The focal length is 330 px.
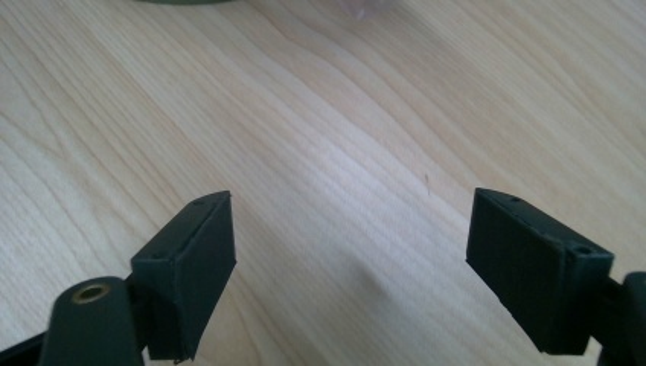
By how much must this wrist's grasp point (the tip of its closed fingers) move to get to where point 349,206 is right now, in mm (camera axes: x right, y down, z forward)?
(3, 1, 24)

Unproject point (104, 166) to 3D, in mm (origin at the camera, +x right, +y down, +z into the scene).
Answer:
(-79, -6, 120)

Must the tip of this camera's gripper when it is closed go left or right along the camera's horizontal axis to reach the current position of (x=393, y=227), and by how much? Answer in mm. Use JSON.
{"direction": "right", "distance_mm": 21}

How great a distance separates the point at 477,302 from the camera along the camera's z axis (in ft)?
0.437

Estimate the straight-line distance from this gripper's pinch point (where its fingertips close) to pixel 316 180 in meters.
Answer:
0.029

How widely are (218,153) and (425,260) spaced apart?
0.094m

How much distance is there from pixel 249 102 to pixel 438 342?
123 mm

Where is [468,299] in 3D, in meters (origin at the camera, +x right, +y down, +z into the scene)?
(0.059, 0.047, 0.133)

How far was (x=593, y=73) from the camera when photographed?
20.8 cm

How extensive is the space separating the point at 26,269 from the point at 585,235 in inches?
8.96

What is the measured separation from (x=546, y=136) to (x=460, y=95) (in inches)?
2.06

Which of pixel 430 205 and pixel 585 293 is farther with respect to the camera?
pixel 430 205

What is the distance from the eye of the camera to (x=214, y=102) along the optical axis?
5.50 inches

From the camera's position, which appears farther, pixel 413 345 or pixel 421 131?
pixel 421 131

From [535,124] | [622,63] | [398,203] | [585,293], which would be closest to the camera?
[585,293]

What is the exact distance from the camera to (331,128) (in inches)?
5.83

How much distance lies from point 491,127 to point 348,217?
0.314 feet

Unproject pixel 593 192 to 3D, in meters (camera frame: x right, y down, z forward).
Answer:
(0.141, 0.005, 0.170)

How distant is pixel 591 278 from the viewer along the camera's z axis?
63 millimetres

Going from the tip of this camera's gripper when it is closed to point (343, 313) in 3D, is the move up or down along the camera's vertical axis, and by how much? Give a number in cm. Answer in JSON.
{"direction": "down", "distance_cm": 3.9}

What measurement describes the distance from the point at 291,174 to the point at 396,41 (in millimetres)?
100

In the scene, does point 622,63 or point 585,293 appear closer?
point 585,293

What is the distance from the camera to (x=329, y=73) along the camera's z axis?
6.28 inches

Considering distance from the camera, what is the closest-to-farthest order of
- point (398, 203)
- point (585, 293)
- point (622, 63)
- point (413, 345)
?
point (585, 293)
point (413, 345)
point (398, 203)
point (622, 63)

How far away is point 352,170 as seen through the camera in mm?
143

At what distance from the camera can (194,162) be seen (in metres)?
0.128

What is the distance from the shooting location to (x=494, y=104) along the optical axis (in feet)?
0.582
